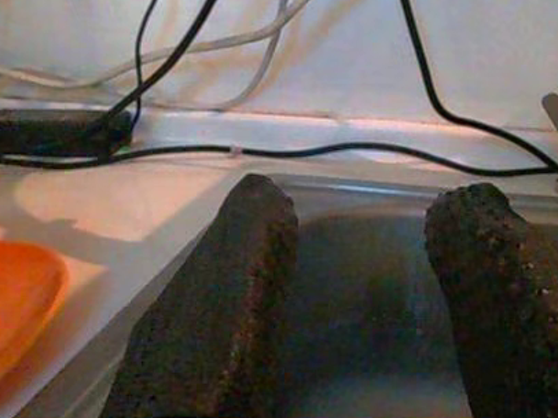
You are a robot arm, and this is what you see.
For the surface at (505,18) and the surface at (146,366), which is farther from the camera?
The surface at (505,18).
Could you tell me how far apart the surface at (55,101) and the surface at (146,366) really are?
0.546 metres.
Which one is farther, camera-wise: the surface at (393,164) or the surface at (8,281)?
The surface at (393,164).
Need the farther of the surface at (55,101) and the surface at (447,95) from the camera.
The surface at (55,101).
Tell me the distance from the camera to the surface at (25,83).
0.564 metres.
